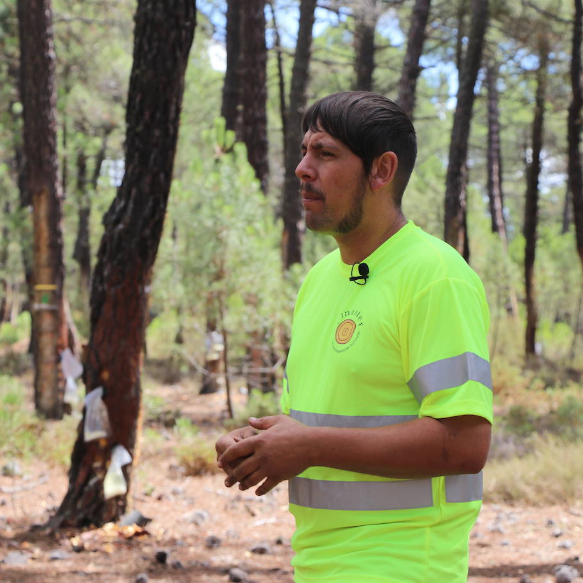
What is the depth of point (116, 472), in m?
5.508
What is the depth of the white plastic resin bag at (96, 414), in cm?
541.0
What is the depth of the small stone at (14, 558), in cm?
500.8
